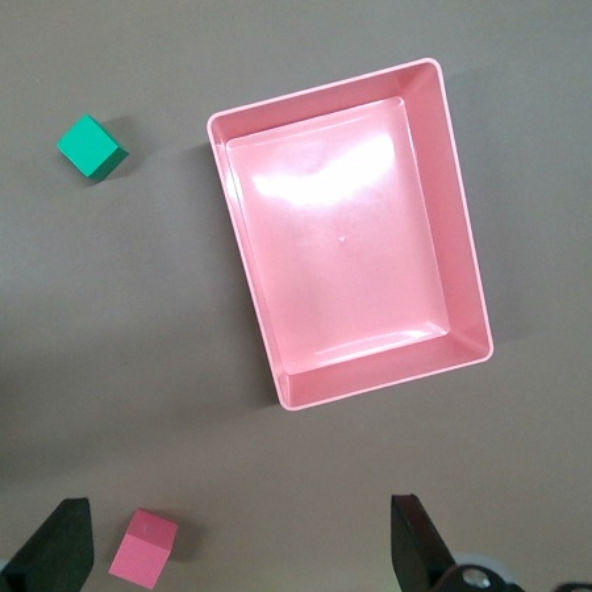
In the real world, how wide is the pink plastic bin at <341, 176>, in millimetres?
Looks like 258 millimetres.

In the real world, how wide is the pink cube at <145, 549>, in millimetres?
Looks like 59 millimetres.

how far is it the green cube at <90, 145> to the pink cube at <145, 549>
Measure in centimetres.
The distance is about 48.5 centimetres.

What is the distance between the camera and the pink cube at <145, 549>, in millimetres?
630 millimetres or so.

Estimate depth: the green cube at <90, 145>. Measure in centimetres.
55.5 centimetres or so.

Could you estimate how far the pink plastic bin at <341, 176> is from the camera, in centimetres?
Looks like 61.0 centimetres.

